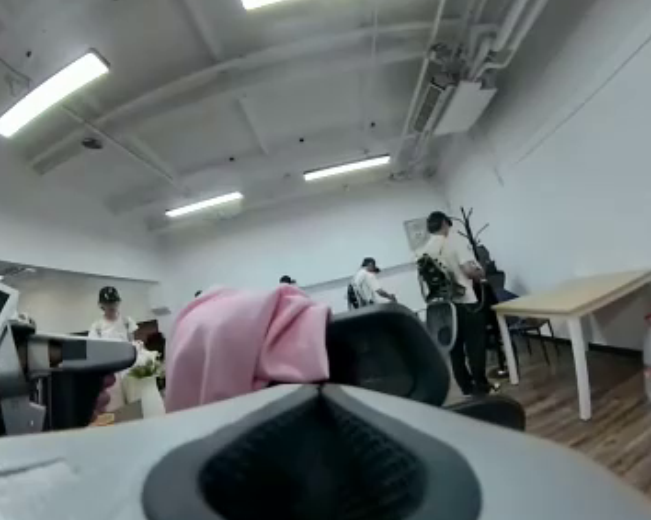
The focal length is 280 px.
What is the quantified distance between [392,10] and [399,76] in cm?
92.8

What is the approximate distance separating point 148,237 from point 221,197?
2.485m

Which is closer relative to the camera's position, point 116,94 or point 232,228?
point 116,94

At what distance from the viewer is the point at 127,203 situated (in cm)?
425.4

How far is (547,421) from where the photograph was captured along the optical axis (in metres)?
1.471

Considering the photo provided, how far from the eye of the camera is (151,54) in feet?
6.756

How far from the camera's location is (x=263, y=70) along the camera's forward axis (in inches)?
98.53

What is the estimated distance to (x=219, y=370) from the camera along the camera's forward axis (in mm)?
233

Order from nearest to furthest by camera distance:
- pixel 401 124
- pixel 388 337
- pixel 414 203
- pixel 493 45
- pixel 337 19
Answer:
pixel 388 337, pixel 493 45, pixel 337 19, pixel 401 124, pixel 414 203

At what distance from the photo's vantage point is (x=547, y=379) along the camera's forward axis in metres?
2.022

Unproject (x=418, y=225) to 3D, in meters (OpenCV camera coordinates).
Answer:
(1.780, -0.663, 5.142)

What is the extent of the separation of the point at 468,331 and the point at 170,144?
4202 millimetres

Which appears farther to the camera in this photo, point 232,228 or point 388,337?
point 232,228

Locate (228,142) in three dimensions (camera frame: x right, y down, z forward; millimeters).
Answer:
(-1390, -1692, 3675)

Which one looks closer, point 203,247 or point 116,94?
point 116,94

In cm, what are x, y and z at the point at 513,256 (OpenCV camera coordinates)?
(255.1, -3.4, 335.3)

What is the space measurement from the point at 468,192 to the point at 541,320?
248.2 centimetres

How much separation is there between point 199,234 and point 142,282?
1497mm

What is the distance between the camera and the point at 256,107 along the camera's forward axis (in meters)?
3.126

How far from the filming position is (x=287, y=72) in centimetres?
249.0

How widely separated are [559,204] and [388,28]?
2.492 m

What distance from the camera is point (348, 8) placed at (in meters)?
2.069

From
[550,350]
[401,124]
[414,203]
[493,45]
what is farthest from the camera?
[414,203]
